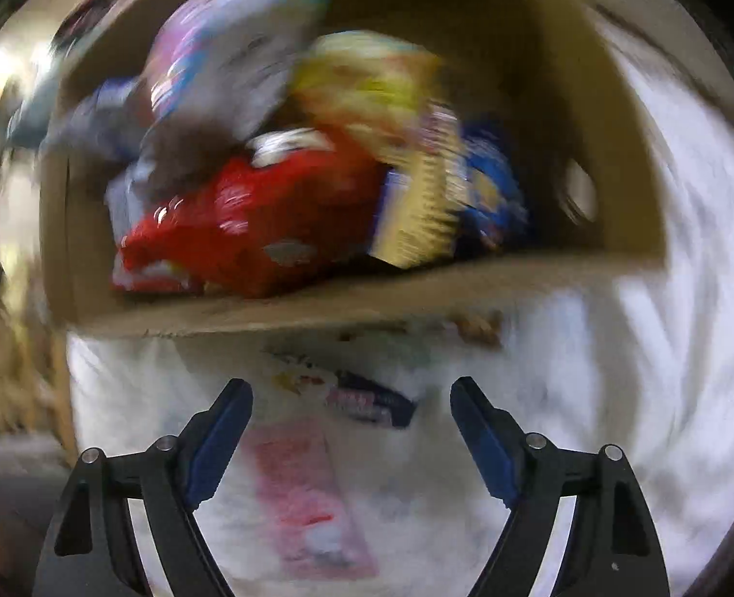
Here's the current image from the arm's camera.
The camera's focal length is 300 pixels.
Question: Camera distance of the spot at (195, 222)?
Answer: 9.1 centimeters

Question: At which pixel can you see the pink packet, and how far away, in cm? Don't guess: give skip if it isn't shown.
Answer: (307, 490), 14.3 centimeters

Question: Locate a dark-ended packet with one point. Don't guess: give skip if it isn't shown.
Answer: (364, 396)

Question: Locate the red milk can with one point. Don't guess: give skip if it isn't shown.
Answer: skip

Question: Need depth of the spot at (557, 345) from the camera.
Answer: 12.7 centimeters

